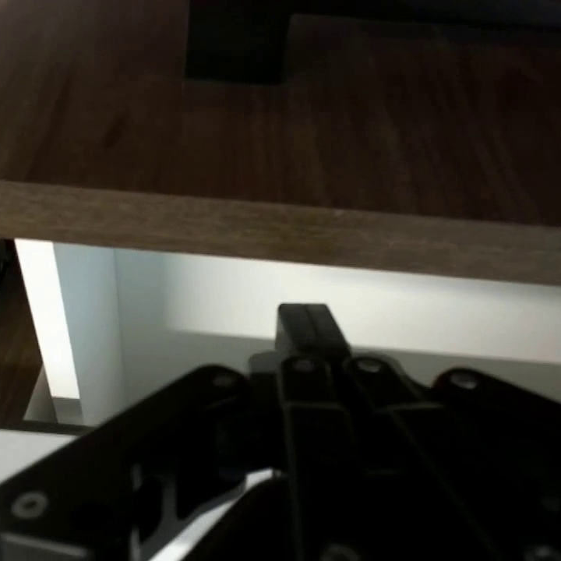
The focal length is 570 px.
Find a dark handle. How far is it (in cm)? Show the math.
Position in the image: (238, 44)
Edge pixels: (187, 37), (286, 43)
Span in pixels = √((286 − 187)² + (43 − 37)²) = 99 px
True span ≈ 3.3 cm
Distance = focal length × true span / span in pixels = 570 × 3.3 / 99 = 19.0 cm
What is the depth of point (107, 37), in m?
0.218
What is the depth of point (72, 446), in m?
0.099
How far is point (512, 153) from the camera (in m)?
0.173
